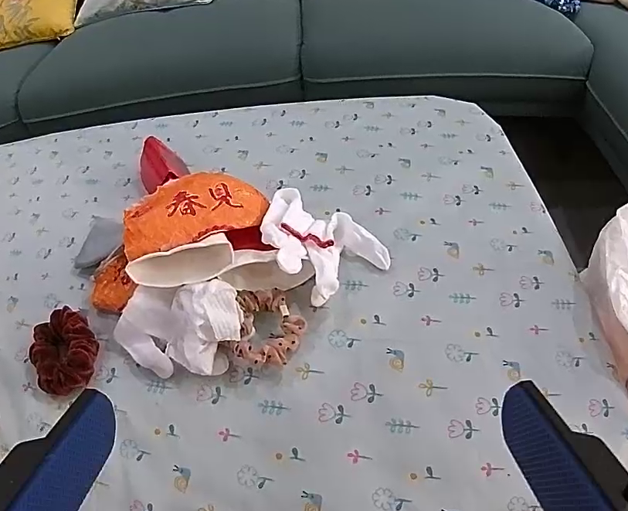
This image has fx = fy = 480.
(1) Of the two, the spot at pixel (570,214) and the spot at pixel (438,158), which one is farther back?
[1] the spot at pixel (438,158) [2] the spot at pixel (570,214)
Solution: [2]
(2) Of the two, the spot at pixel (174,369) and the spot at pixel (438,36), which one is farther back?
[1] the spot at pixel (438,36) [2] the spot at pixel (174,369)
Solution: [1]
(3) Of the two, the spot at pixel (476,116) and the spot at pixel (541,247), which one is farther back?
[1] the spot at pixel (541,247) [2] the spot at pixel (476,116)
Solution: [2]
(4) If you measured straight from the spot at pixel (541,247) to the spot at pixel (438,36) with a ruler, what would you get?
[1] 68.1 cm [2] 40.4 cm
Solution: [1]
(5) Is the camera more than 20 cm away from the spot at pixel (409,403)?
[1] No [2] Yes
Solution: [2]
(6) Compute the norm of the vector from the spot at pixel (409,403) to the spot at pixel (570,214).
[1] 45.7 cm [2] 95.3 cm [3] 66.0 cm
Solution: [2]
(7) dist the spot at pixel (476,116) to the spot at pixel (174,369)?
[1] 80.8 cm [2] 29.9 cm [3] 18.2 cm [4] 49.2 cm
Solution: [4]
